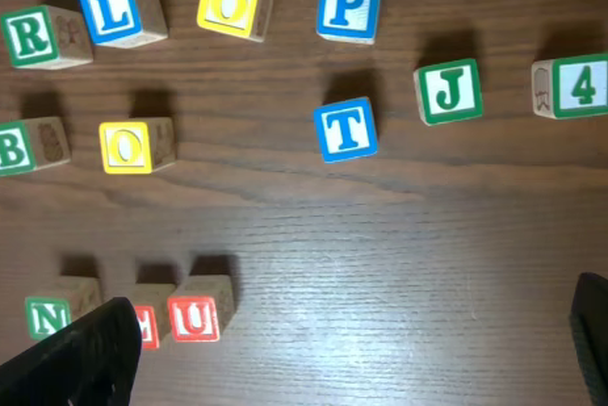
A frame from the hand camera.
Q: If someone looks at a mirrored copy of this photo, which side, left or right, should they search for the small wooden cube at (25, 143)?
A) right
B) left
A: A) right
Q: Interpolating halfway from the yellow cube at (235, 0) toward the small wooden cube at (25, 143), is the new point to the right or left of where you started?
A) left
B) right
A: A) left
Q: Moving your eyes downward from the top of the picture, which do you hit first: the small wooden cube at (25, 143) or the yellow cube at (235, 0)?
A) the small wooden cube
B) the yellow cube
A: B) the yellow cube
